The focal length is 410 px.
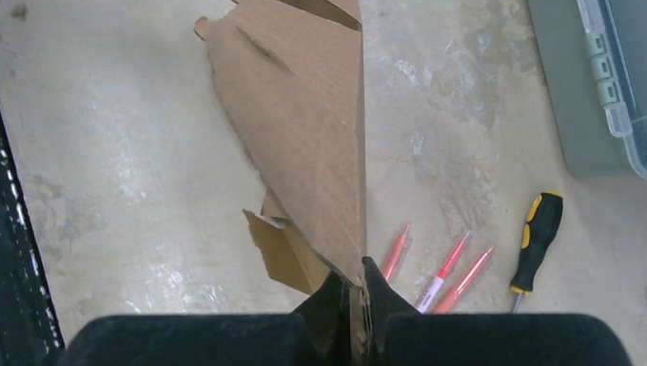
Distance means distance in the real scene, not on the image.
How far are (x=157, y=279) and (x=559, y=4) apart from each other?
1.441ft

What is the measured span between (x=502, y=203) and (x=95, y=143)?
39.1 cm

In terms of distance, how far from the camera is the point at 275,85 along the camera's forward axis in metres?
0.11

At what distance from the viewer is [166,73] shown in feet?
1.32

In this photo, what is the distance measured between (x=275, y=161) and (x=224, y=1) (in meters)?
0.37

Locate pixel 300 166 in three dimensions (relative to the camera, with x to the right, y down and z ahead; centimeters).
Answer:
(-0.5, -0.4, 10.1)

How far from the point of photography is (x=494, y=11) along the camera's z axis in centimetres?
41.9

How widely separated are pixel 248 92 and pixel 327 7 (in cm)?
8.1

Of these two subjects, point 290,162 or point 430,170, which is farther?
point 430,170

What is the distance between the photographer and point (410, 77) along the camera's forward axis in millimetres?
409

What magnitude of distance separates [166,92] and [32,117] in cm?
11.9

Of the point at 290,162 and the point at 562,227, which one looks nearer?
the point at 290,162

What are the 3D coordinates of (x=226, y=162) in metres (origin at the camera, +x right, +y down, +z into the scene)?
(-0.089, -0.020, 0.396)

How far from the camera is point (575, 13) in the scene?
327mm

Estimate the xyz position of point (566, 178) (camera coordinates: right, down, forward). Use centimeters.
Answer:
(25.0, -0.5, 40.2)

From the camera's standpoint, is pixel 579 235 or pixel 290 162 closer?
pixel 290 162

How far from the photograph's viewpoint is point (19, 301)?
1.235ft

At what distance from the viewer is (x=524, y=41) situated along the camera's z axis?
41.7 centimetres

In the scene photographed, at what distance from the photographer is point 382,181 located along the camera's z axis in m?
0.40

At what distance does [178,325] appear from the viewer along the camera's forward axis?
0.119 ft

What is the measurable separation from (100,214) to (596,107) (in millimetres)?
442
